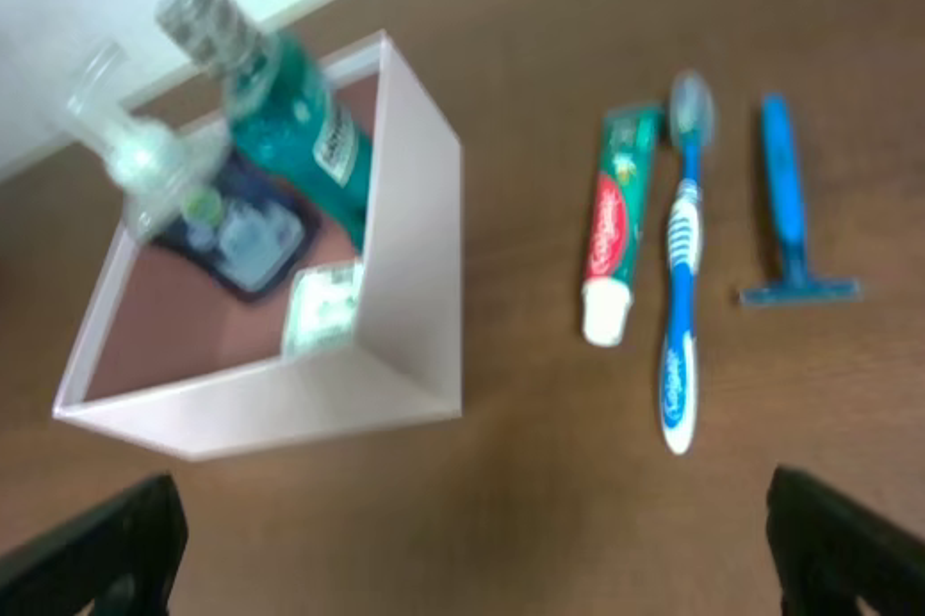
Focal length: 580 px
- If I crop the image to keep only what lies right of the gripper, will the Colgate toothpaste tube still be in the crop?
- yes
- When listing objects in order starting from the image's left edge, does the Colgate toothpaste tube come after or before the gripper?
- after
